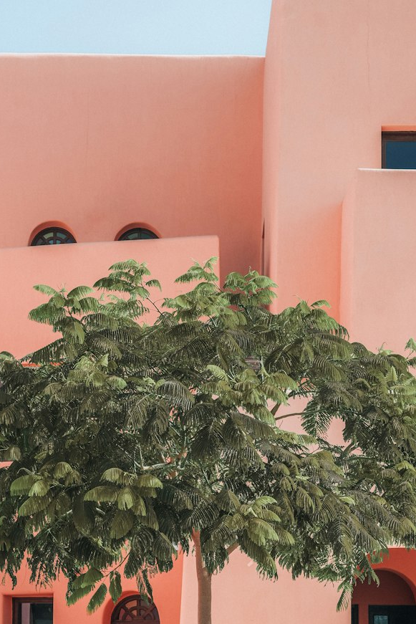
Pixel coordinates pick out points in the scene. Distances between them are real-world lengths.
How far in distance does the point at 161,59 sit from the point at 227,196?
3112 millimetres

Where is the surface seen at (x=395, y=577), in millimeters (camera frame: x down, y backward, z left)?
(4494, -20727, -3180)

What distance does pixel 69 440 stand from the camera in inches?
408

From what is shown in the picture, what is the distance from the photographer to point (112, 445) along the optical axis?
1024 cm

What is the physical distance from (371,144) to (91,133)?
716cm

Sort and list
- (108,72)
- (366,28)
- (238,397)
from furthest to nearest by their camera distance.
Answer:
(108,72) → (366,28) → (238,397)

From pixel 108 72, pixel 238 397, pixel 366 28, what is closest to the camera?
pixel 238 397

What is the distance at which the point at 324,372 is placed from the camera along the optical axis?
1111 cm

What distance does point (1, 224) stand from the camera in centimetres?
2453

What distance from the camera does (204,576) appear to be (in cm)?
1151

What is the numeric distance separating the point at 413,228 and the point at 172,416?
816 cm

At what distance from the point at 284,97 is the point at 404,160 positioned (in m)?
2.20

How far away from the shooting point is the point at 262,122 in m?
24.7

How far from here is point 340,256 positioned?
19555 millimetres

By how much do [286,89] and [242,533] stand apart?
11263 millimetres

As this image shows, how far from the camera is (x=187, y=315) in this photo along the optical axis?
11.0m

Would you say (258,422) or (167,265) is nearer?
(258,422)

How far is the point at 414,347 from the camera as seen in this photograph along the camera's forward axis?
12.8 meters

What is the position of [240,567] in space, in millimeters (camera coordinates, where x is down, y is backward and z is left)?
(3487, -16757, -439)

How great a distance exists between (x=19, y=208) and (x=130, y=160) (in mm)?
2394

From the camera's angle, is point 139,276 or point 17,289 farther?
point 17,289

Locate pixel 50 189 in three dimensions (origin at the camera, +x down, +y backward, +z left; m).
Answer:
(-2.43, -24.63, 3.12)

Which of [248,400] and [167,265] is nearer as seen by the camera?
[248,400]
